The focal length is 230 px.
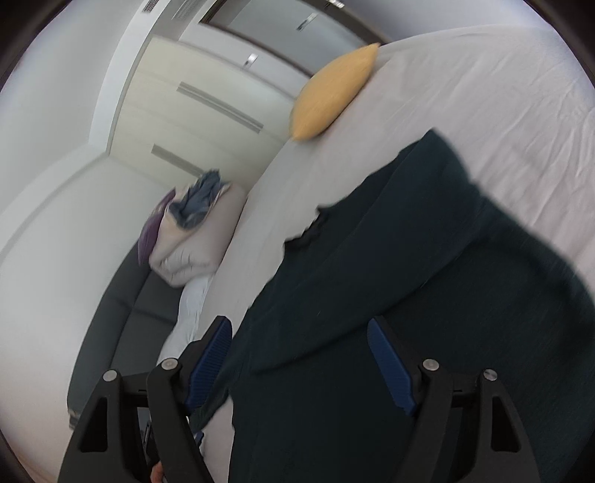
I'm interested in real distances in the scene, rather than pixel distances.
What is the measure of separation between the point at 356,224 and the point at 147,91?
286.3cm

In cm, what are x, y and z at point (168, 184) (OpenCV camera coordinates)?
(-164.9, -90.2, 245.9)

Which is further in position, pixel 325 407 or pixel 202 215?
pixel 202 215

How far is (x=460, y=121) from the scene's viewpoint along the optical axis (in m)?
0.18

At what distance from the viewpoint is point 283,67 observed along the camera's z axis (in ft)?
6.31

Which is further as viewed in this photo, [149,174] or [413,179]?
[149,174]

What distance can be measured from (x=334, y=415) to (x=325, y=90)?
2.403ft

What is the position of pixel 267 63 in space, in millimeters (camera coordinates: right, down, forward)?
(-343, -2162, 1854)

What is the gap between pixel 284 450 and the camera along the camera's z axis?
0.19m

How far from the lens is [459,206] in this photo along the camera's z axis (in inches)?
5.65

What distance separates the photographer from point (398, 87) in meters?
0.35

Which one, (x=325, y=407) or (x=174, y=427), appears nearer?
(x=174, y=427)

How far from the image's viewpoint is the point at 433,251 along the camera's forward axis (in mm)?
157

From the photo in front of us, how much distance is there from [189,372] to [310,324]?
0.651ft

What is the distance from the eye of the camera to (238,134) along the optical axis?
214.2 cm

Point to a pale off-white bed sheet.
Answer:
(502, 93)

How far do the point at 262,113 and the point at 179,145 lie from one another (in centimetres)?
102.6

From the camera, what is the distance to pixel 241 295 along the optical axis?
0.63m
